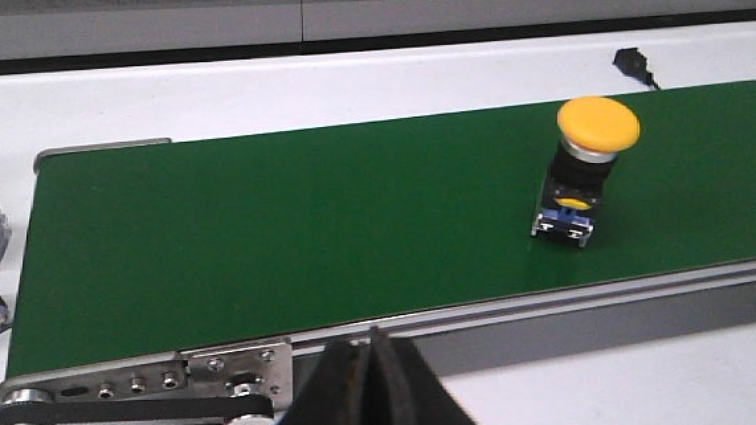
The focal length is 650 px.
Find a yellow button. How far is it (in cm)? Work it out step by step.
Pixel: (597, 123)
Edge pixels: (559, 124), (638, 124)
Apparent size = 638 − 559 = 79 px
Actual size ≈ 3.8 cm
Distance = focal length × actual size ÷ apparent size = 650 × 3.8 ÷ 79 = 31.3 cm
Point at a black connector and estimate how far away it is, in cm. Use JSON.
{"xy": [630, 62], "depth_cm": 57.7}
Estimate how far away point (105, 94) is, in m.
0.533
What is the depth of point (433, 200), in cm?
37.6
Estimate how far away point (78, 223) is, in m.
0.354
